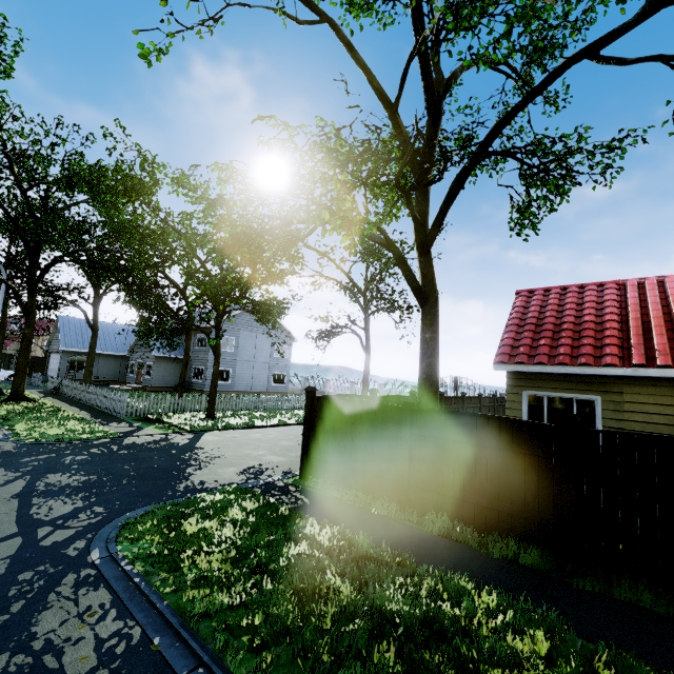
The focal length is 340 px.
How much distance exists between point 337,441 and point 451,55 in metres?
10.3

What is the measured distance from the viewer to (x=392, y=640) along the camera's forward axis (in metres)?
3.28

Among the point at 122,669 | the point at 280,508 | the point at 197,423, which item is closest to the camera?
the point at 122,669

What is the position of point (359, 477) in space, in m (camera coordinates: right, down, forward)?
(0.52, 3.20, 7.67)

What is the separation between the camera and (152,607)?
3.76 meters

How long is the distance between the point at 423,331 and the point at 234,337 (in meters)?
25.5

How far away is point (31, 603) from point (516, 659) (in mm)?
5032

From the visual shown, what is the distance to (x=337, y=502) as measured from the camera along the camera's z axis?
7.20 metres

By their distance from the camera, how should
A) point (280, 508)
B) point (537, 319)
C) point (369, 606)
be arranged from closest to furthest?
point (369, 606), point (280, 508), point (537, 319)

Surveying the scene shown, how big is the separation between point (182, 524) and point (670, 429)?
38.1 feet

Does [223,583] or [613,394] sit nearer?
[223,583]

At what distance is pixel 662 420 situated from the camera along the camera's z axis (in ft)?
28.9

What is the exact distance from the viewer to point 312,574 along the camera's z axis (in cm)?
454

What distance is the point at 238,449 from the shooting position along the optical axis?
11586 mm

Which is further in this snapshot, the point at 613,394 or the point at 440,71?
the point at 440,71

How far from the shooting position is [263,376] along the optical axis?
115 ft

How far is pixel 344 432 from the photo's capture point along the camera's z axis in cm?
810

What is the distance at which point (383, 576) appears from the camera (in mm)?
4492

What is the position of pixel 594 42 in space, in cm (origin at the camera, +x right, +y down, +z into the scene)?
(525, -600, 688)

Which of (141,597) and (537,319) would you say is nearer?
(141,597)

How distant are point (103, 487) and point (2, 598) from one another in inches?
147

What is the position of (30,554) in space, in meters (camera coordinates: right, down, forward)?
(-4.17, 2.95, 4.58)

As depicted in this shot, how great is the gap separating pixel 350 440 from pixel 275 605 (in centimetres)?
429
